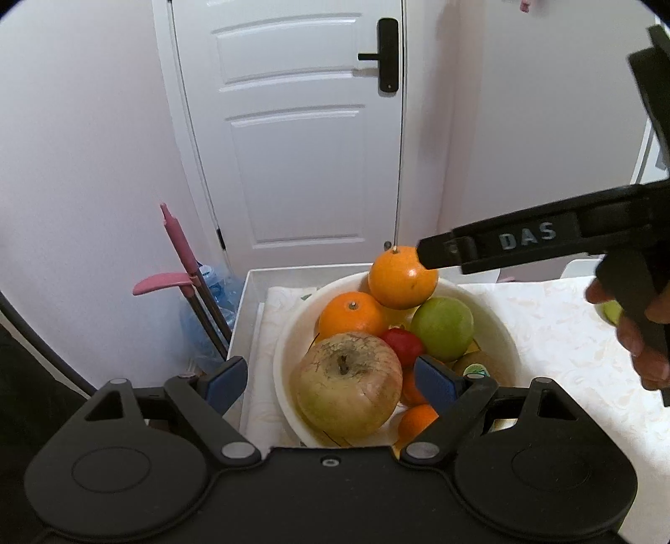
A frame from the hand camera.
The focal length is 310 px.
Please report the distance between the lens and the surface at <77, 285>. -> Relative to the camera, the surface at <77, 285> sits at a depth of 51.2 centimeters.
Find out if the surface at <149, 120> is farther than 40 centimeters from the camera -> yes
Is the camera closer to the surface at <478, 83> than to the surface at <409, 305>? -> no
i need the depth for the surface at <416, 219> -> The surface at <416, 219> sits 126.5 centimeters from the camera.
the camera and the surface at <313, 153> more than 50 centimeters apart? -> yes
